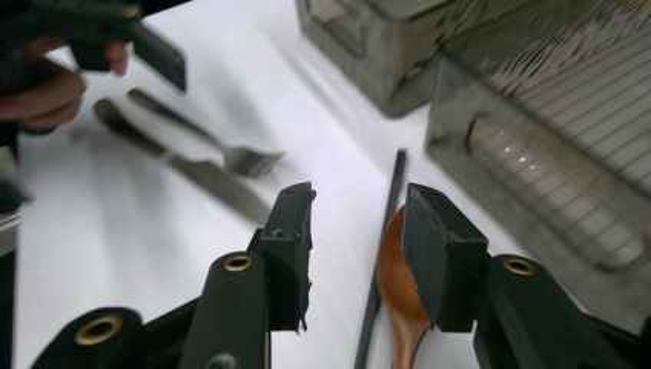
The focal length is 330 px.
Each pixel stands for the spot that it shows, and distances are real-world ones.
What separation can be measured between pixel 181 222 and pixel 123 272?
4.4 centimetres

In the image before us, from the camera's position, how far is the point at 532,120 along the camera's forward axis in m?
0.13

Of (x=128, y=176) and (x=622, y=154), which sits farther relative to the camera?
(x=128, y=176)

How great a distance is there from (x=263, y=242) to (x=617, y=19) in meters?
0.31

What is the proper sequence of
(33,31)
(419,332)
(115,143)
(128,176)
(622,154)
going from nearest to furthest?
(419,332), (33,31), (622,154), (128,176), (115,143)

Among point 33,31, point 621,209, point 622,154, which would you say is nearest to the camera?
point 621,209

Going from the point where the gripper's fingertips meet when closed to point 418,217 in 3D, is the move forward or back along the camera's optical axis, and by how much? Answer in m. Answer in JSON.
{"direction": "back", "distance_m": 0.022}

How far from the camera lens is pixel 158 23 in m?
0.36

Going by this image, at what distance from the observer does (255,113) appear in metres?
0.27

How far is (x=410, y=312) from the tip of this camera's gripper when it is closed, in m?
0.07

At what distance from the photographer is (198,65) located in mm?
313

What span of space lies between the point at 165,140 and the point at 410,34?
0.19 meters

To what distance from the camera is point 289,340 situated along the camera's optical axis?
16.7 cm

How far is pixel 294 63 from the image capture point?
296 mm

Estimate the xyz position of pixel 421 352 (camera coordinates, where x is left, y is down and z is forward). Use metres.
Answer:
(-0.045, 0.079, 0.155)

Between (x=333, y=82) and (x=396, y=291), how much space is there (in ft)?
0.59

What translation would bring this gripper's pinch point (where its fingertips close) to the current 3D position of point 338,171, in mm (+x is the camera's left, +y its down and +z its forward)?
(0, -15, 110)

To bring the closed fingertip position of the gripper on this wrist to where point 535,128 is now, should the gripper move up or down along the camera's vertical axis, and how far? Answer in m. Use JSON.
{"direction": "up", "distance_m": 0.029}

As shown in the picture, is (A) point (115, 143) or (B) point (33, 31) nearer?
(B) point (33, 31)

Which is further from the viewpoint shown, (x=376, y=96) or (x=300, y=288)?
(x=376, y=96)

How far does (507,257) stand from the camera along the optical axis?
0.07 metres

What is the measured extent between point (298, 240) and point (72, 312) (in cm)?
19.3

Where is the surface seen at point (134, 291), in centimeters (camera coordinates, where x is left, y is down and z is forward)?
(11.1, 6.2, 19.2)

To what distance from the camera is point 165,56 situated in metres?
0.18

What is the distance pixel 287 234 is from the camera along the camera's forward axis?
7.2 cm

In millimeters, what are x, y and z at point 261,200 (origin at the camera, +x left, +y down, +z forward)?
(40, 10, 212)

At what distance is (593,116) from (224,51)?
0.30m
